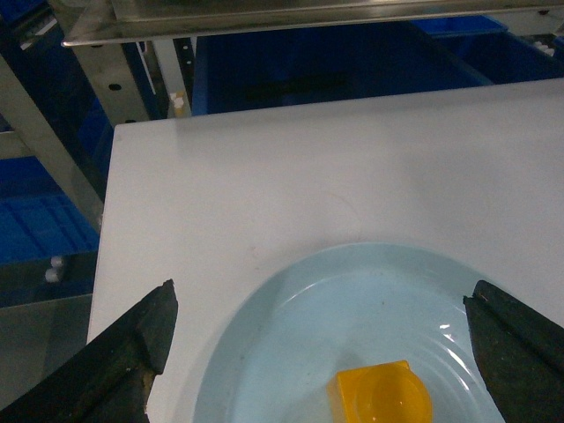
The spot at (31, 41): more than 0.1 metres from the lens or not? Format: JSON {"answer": true}
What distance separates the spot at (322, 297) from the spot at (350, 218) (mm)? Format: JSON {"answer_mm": 64}
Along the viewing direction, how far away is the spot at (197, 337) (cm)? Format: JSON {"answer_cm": 19.1}
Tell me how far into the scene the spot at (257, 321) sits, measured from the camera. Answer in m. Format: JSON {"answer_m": 0.189}
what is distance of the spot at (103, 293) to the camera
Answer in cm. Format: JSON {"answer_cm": 20.9}
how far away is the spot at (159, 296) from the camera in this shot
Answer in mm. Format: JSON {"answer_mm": 90}
